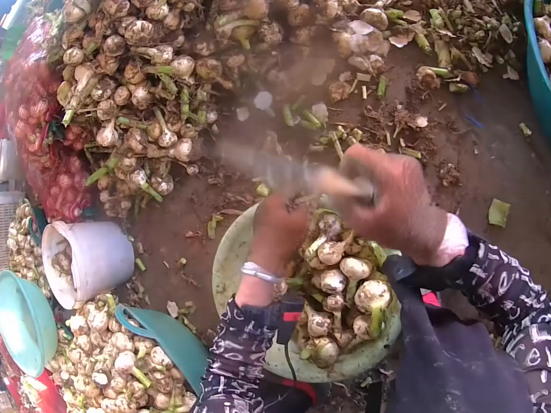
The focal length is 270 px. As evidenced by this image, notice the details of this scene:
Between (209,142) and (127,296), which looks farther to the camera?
(127,296)

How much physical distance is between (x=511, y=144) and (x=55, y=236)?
1.175 metres

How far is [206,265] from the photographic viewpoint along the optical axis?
64.8cm

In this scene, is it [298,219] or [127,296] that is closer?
[298,219]

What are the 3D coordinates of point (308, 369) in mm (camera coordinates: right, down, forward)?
(62, 317, 460)

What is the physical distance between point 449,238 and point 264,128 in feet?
1.478

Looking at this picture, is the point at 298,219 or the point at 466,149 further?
the point at 466,149

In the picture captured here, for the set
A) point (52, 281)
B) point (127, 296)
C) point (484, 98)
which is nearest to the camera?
point (484, 98)

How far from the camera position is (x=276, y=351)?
510 millimetres

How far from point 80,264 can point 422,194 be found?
2.360ft

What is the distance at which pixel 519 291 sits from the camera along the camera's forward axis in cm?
19.4

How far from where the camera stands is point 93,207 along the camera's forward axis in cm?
78.3

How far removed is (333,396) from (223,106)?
0.759 m

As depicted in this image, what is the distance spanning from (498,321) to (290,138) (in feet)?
1.619

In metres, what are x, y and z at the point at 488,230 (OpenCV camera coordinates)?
(0.423, 0.043, 0.416)

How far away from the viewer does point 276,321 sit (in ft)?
1.119

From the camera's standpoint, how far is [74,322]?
526mm

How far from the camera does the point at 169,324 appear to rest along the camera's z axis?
627 millimetres

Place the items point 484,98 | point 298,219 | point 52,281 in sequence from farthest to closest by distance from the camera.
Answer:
point 52,281 > point 484,98 > point 298,219

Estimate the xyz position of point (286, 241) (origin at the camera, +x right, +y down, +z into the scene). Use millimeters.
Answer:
(14, 43, 332)

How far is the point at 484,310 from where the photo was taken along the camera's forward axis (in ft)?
0.740

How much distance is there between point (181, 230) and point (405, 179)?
0.590m

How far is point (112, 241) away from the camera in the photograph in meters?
0.680
